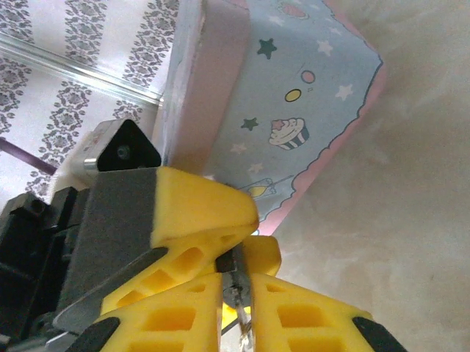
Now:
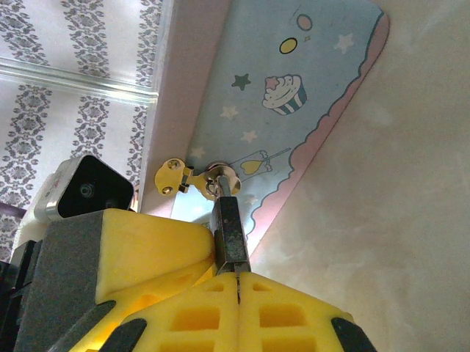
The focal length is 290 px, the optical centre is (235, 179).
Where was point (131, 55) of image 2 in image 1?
[124, 50]
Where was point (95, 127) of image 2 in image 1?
[72, 113]
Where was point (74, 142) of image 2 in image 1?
[48, 126]
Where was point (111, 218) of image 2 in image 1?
moved
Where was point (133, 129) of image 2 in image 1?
hidden
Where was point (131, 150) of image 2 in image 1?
hidden
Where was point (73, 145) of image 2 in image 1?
[46, 128]
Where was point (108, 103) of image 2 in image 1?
[90, 92]
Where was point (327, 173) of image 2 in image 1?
[332, 191]
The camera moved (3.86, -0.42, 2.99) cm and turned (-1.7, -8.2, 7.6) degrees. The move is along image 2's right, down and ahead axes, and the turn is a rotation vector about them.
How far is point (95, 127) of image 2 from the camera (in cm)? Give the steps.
Match in image 1: (72, 113)
Lens distortion: small
Without the rotation = (72, 113) rotated by (1.7, 8.2, -7.6) degrees = (115, 127)
Disparity in x = 115 − 95 = 20 px
Pixels from centre = 115 − 235 = -120 px
Depth = (focal length × move right − pixels from centre × move ahead) / disparity = (290 × 3.86 − (-120) × 2.99) / 20 = (1119.4 − (-358.8)) / 20 = 1478.2 / 20 = 73.9 cm
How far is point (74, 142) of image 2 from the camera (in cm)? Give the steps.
Match in image 1: (48, 126)
Lens distortion: small
Without the rotation = (48, 126) rotated by (1.7, 8.2, -7.6) degrees = (96, 142)
Disparity in x = 96 − 74 = 22 px
Pixels from centre = 96 − 235 = -139 px
Depth = (focal length × move right − pixels from centre × move ahead) / disparity = (290 × 3.86 − (-139) × 2.99) / 22 = (1119.4 − (-415.61)) / 22 = 1535.01 / 22 = 69.8 cm
